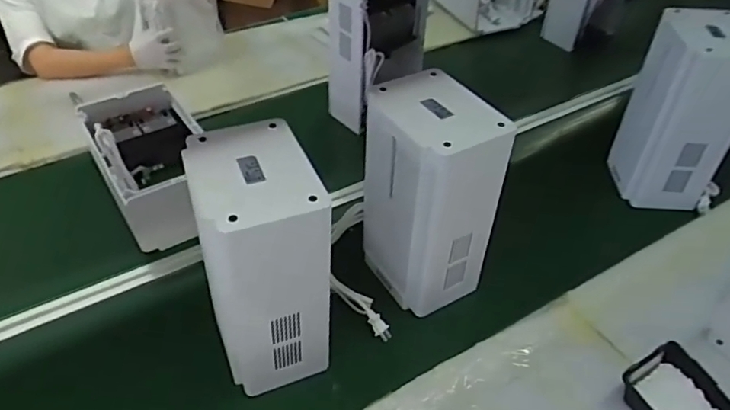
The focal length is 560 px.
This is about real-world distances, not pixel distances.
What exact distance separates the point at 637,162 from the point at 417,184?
0.57 m

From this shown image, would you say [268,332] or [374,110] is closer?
[268,332]

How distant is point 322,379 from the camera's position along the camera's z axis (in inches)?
33.69

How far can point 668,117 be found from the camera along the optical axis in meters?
1.01

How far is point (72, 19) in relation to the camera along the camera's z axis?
152.9 cm

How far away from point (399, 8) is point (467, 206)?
1.936ft

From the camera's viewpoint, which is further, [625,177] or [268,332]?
[625,177]

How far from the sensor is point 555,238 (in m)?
1.00

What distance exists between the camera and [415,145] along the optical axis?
0.75m

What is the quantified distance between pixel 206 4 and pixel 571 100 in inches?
38.38

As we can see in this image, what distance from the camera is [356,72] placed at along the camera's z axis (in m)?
1.22

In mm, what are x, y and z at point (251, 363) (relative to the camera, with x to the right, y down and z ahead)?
(-162, 228, 797)

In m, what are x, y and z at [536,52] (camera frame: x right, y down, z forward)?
(0.524, -0.466, 1.699)

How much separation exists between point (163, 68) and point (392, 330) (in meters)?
0.98

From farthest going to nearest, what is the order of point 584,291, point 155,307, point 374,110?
1. point 584,291
2. point 155,307
3. point 374,110

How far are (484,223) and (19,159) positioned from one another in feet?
3.34

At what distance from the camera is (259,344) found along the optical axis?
30.28 inches

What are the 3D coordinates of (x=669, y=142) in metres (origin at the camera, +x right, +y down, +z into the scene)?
(0.570, -0.118, 1.043)

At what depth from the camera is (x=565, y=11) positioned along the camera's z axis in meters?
1.61

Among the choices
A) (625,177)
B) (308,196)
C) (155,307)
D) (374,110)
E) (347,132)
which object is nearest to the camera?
(308,196)

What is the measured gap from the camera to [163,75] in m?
1.49

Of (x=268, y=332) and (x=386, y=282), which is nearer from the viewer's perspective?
(x=268, y=332)

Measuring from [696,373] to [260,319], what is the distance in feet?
2.08
